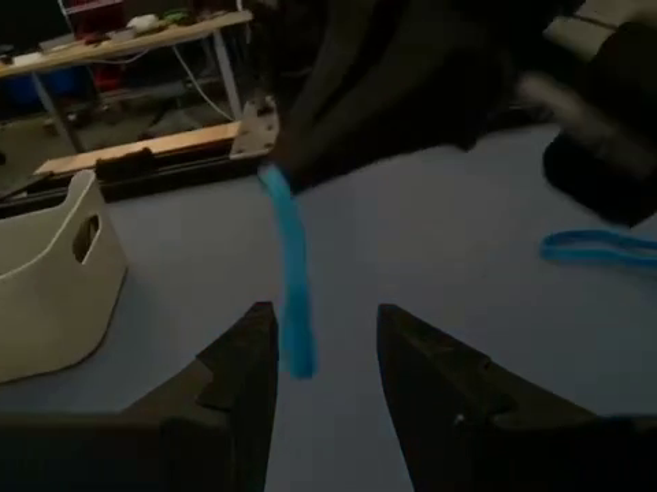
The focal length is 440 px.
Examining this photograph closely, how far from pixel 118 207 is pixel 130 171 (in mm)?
47

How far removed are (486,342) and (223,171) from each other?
0.321 meters

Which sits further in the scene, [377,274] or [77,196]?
[77,196]

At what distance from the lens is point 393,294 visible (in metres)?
0.285

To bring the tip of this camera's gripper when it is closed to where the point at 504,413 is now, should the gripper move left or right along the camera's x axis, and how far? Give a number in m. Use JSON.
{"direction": "right", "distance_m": 0.022}

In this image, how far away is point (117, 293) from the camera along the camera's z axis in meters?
0.323

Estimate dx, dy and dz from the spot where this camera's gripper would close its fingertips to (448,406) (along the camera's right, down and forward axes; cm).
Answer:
(1.8, 0.6, -3.7)

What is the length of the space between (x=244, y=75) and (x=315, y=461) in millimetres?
2922

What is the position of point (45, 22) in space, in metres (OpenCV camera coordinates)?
(-2.076, -1.648, 3.086)

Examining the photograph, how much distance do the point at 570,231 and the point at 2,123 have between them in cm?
461.6

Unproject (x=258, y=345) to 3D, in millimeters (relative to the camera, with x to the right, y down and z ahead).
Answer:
(-13, 18, 80)

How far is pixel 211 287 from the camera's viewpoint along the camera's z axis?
0.319 meters

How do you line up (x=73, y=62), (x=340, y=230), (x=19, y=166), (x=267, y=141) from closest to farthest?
(x=340, y=230), (x=267, y=141), (x=73, y=62), (x=19, y=166)

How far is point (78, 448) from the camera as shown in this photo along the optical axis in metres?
0.034

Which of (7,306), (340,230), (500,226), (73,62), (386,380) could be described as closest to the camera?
(386,380)

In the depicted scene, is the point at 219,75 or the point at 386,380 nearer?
the point at 386,380

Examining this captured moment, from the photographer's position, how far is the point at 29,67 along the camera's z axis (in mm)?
2328

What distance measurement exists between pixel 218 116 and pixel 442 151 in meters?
2.741

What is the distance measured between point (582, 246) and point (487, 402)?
26.9cm

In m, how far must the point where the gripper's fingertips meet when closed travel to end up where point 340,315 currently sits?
0.169

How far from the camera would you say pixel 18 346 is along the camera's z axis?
9.84 inches

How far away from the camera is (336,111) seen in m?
0.151

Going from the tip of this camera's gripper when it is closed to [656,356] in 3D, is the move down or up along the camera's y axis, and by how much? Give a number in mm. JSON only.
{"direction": "down", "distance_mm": 33}

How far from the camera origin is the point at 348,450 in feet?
0.671

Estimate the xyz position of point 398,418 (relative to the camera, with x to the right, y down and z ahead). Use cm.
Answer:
(1.5, 3.6, 9.4)

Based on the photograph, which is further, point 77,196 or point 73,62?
point 73,62

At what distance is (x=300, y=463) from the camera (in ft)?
0.663
